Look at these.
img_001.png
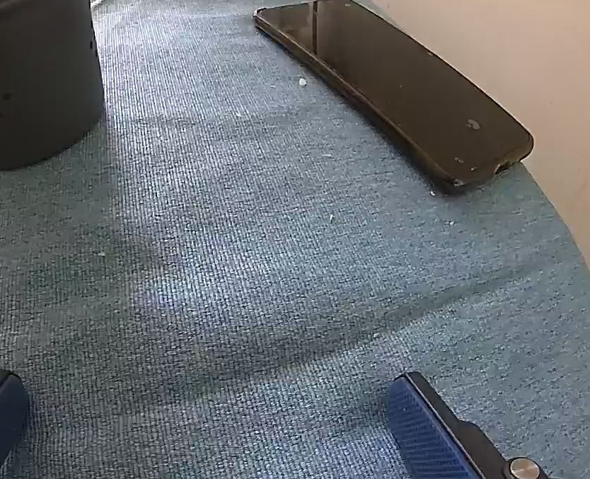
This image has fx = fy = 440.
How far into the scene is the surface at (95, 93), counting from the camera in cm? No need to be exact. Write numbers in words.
Fifteen centimetres
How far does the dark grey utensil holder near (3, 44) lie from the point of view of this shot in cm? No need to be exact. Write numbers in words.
Ten centimetres
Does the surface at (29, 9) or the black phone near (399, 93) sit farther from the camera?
The black phone near (399, 93)
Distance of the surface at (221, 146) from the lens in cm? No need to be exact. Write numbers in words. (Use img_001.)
Sixteen centimetres
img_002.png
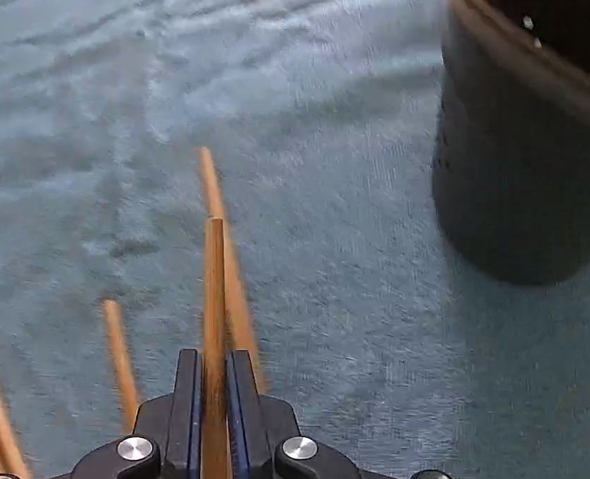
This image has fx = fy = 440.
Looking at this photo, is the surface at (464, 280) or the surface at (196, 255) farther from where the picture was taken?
The surface at (196, 255)
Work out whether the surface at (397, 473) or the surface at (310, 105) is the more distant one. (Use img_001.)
The surface at (310, 105)
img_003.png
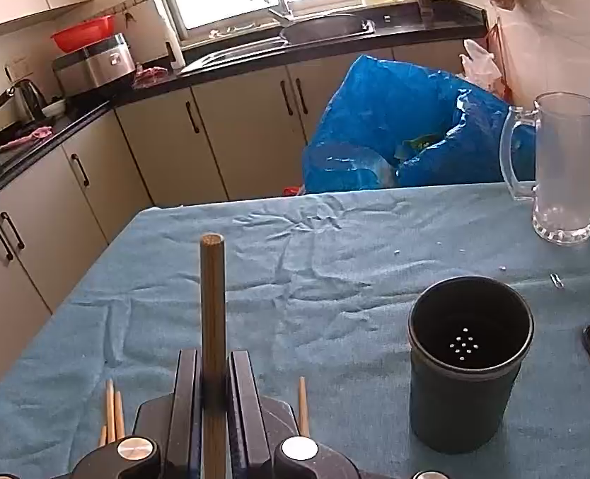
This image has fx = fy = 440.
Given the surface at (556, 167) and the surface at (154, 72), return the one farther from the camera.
The surface at (154, 72)
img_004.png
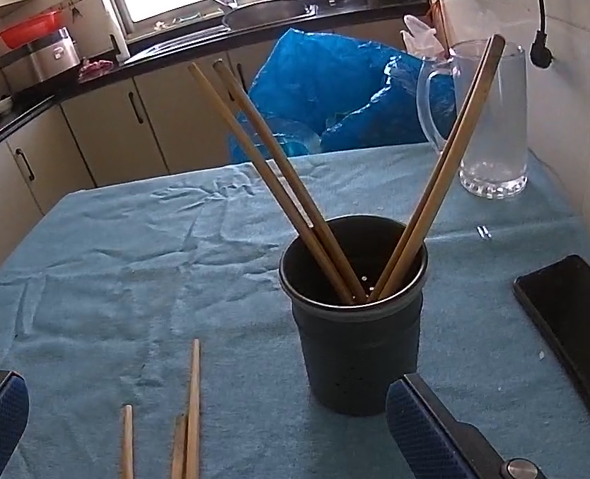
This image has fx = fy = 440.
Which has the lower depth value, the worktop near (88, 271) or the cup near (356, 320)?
The cup
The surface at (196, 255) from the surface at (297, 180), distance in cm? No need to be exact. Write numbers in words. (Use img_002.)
Five centimetres
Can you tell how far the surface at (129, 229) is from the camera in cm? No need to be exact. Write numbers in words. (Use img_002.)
Eighteen centimetres
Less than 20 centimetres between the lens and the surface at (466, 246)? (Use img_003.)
No
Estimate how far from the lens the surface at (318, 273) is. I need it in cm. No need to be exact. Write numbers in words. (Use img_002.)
Sixteen centimetres
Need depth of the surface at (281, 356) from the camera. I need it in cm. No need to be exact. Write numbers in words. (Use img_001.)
Eleven centimetres
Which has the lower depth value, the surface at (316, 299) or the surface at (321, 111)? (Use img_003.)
The surface at (316, 299)
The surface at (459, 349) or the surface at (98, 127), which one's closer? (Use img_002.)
The surface at (459, 349)
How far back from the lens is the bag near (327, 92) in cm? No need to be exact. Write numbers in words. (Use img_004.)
Eighty centimetres
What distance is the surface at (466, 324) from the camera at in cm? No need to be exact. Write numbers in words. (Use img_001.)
Thirteen centimetres
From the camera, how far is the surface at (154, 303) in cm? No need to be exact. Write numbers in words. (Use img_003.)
Forty-nine centimetres
